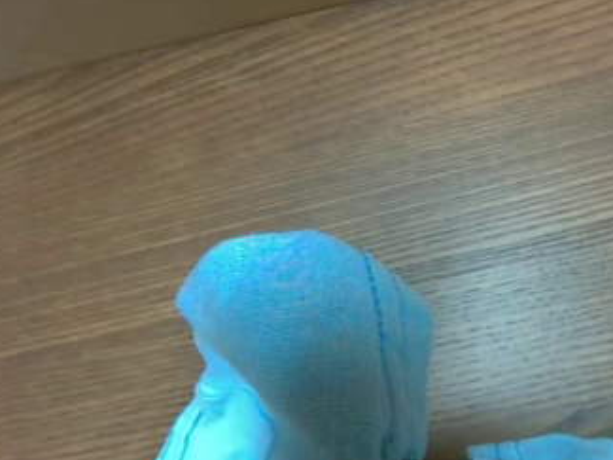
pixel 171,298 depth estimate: 35.4 cm.
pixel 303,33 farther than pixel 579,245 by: 5.7 cm.
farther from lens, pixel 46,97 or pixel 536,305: Pixel 46,97.
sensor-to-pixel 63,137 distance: 38.8 cm.
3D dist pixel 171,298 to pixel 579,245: 22.8 cm.
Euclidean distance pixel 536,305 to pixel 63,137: 29.1 cm.
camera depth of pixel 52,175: 38.4 cm.
